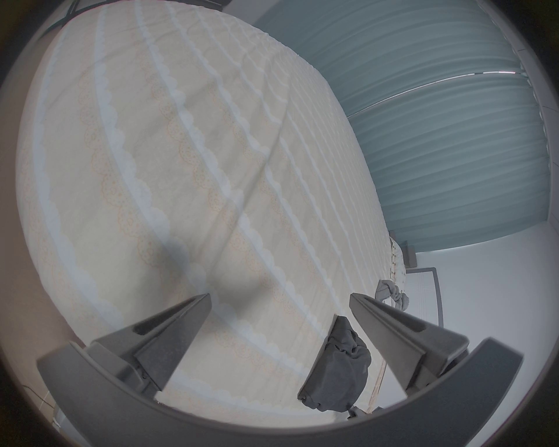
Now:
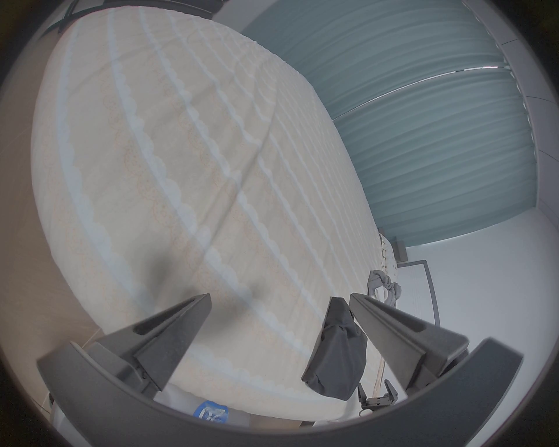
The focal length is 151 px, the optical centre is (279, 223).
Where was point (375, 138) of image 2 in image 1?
[390, 138]
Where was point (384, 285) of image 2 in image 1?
[392, 295]
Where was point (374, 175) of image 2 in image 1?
[388, 177]
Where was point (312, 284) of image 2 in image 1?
[318, 307]
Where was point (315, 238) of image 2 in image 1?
[325, 256]
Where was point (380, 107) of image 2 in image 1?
[397, 106]
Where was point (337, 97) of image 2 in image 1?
[353, 94]
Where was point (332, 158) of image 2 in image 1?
[347, 161]
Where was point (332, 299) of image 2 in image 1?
[337, 317]
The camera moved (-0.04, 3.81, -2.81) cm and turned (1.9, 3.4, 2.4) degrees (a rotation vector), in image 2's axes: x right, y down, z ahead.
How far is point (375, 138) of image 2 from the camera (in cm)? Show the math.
Match in image 1: (390, 138)
Lens distortion: too large to triangulate
Depth by eye ~ 117.9 cm
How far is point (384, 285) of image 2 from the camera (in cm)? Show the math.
Match in image 1: (392, 295)
Lens distortion: too large to triangulate
Depth by eye ~ 60.6 cm
